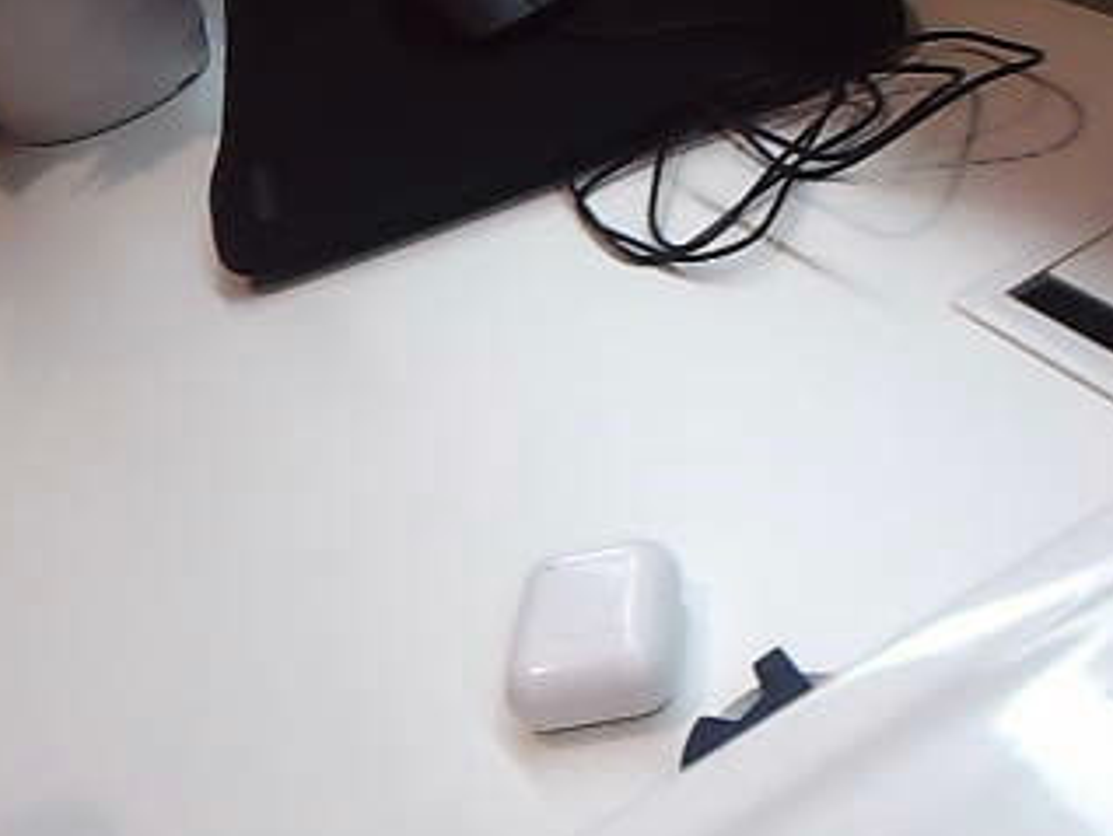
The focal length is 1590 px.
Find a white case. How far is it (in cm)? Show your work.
Pixel: (596, 634)
Endpoints: (514, 648), (687, 626)
Apparent size = sqrt((687 - 514)^2 + (648 - 626)^2) = 174 px
Real size ≈ 4.4 cm
Depth = focal length * real size / apparent size = 1590 * 4.4 / 174 = 40.2 cm
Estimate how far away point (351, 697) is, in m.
0.44
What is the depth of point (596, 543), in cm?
46.0
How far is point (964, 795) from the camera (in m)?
0.15
